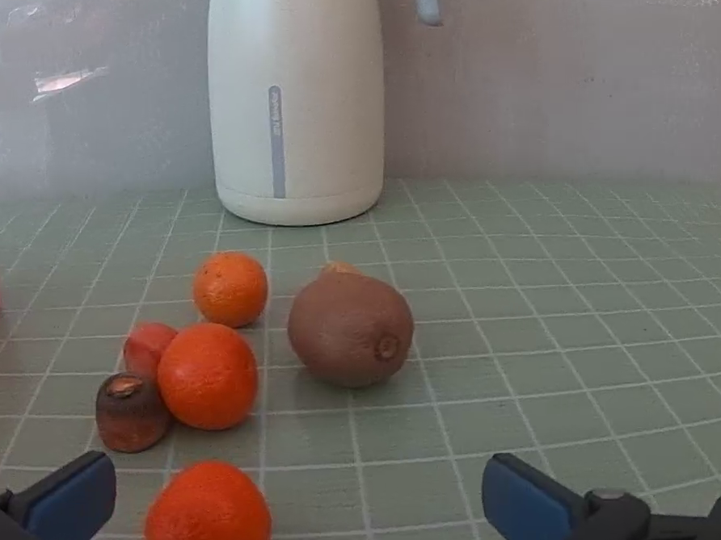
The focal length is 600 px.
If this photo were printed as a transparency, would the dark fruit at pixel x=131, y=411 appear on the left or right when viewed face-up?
left
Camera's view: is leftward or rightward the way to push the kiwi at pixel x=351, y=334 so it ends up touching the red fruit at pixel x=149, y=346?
leftward
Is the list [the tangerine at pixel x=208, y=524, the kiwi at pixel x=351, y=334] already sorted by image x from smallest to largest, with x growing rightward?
yes
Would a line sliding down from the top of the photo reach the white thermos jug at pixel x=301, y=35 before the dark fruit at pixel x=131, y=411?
yes
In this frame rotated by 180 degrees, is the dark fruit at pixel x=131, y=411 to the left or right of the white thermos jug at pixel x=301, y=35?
right
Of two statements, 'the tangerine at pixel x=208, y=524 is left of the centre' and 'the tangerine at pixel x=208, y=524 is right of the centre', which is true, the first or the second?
the first
